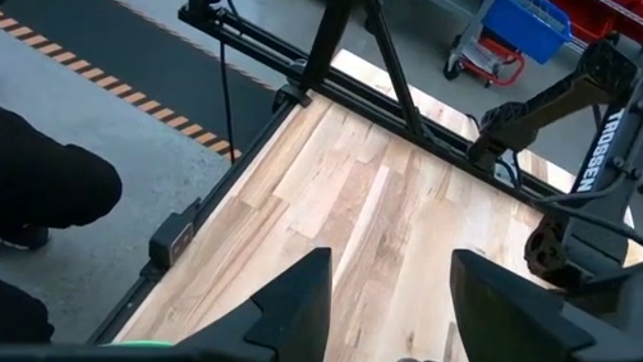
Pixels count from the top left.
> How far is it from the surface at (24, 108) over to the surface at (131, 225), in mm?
622 millimetres.
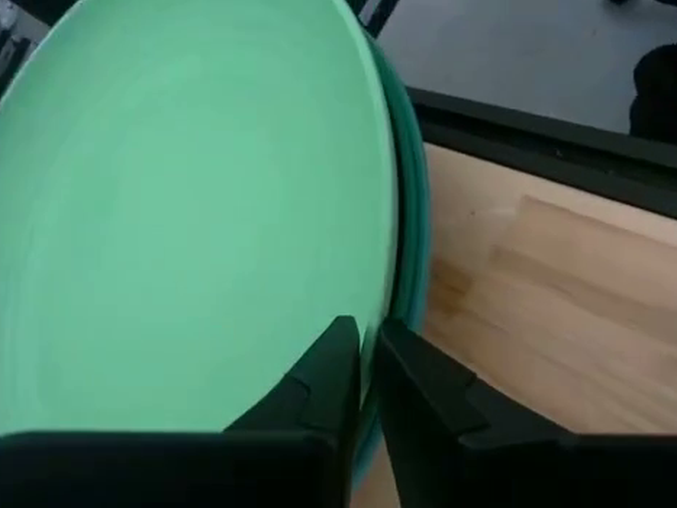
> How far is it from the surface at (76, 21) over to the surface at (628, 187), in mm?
214 millimetres.
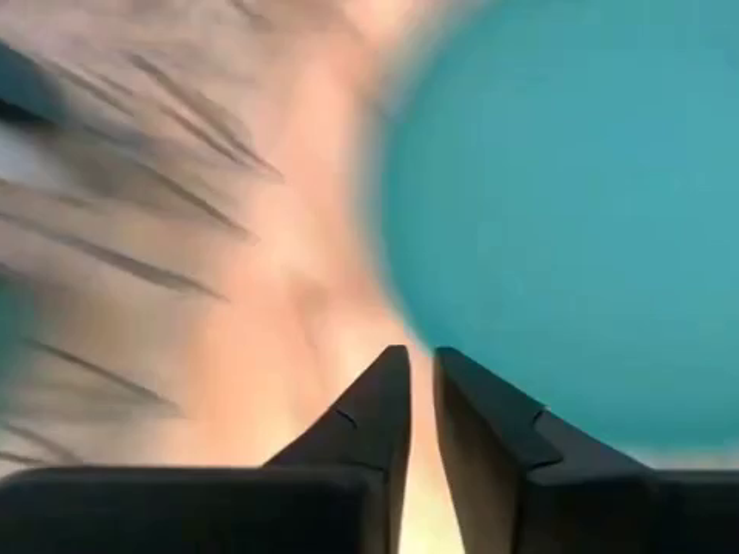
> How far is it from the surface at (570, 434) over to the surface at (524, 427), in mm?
6 millimetres.
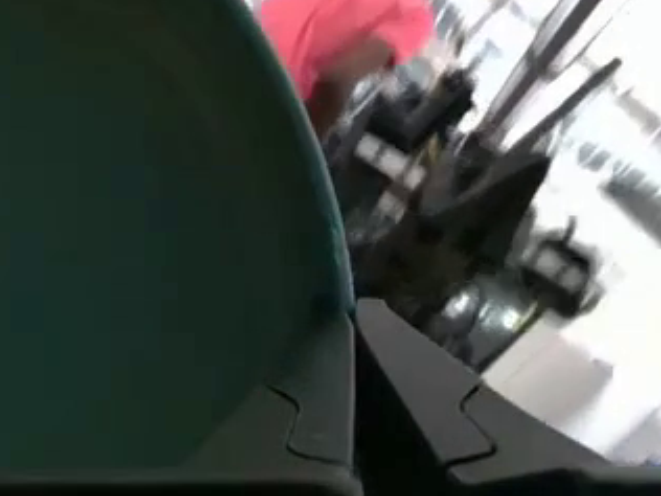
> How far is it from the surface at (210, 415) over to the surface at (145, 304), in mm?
25 millimetres.
